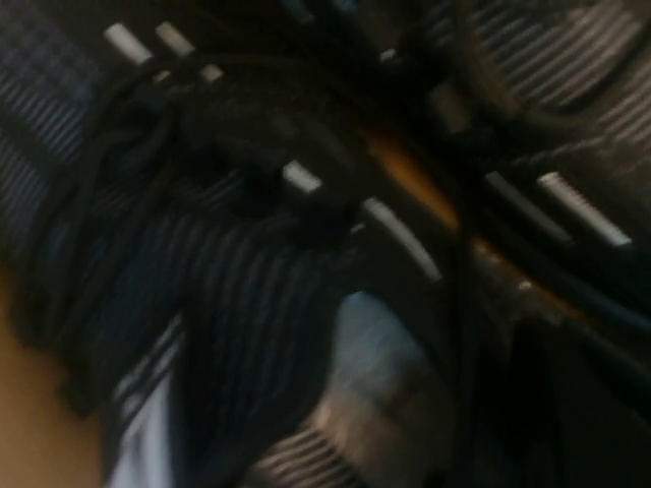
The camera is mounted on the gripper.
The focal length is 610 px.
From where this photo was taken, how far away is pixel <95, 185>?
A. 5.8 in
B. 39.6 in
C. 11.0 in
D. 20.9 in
A
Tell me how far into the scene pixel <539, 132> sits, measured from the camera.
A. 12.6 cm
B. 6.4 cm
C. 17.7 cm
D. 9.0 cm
A
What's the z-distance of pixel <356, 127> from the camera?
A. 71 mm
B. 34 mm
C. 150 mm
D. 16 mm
C
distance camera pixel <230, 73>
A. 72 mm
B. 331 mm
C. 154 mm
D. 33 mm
C
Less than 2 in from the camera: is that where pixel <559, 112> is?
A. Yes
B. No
B
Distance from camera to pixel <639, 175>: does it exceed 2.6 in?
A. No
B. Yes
B
